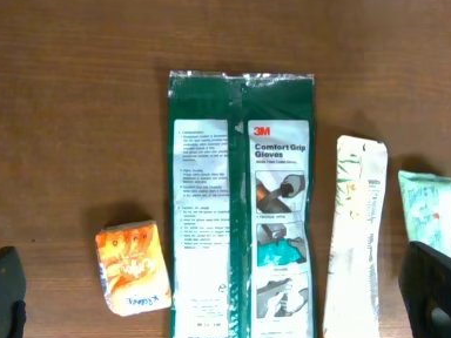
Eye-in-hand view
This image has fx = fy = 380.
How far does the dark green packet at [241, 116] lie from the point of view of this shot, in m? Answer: 0.365 meters
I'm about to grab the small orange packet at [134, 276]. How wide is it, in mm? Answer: 56 millimeters
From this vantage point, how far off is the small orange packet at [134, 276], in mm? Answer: 327 millimeters
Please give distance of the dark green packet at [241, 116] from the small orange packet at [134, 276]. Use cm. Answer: 17.2 centimeters
